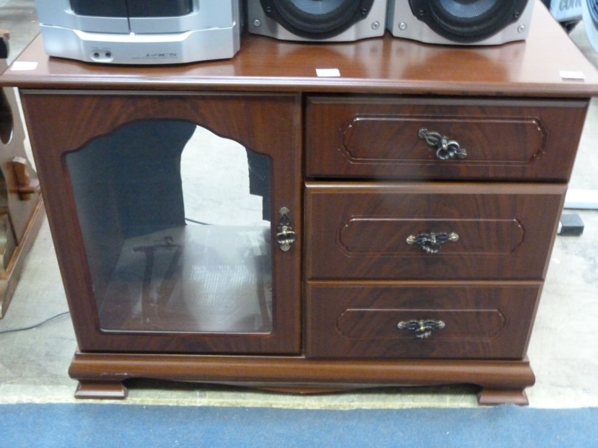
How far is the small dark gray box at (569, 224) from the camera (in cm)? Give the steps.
Edge pixels: (559, 224), (584, 224)
Real span ≈ 5.9 cm
Apparent span = 584 - 559 = 25 px
Focal length ≈ 620 px
Depth = focal length · real span / apparent span = 620 · 5.9 / 25 = 146.3 cm
